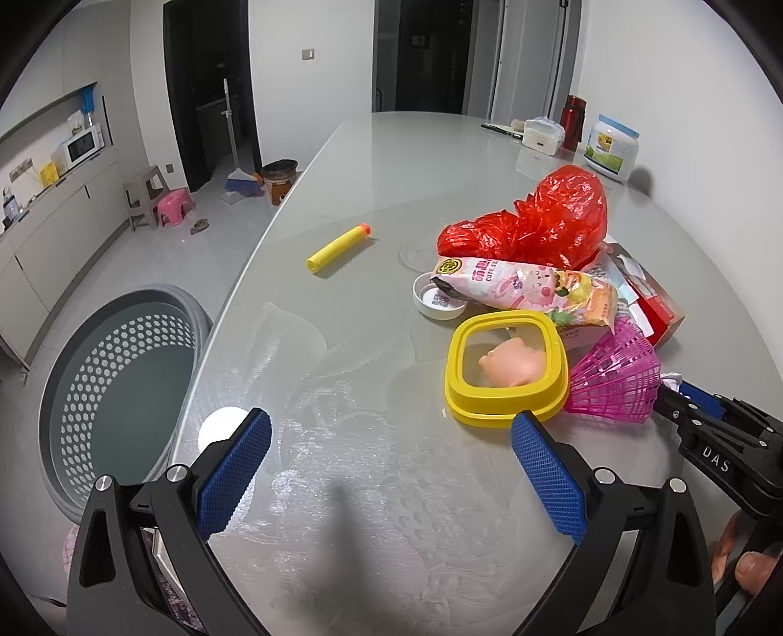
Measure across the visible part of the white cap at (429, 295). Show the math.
True size ≈ 4.1 cm
Endpoints: (413, 282), (456, 318)
Size in the image = sqrt((456 - 413)^2 + (318 - 282)^2) = 56 px
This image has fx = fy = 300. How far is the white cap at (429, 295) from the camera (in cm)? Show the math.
Distance = focal length * true size / size in the image = 300 * 4.1 / 56 = 22.0 cm
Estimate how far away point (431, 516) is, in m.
0.125
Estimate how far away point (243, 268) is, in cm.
24.0
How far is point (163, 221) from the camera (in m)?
1.741
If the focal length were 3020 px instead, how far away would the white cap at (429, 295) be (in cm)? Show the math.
Distance = focal length * true size / size in the image = 3020 * 4.1 / 56 = 221.1 cm
